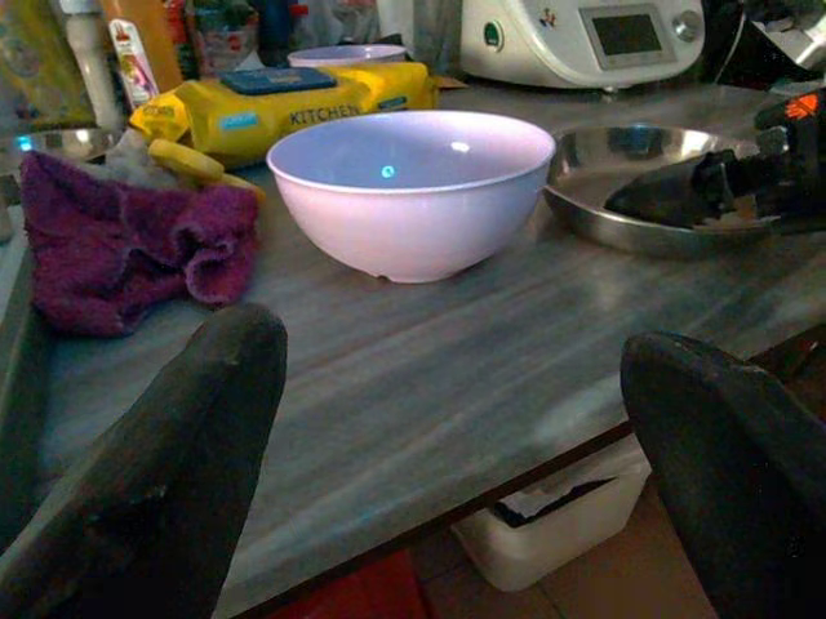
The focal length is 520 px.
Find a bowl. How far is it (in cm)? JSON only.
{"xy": [411, 179], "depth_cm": 30.8}
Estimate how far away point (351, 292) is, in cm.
24.5
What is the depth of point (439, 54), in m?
0.73
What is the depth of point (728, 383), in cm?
7.1
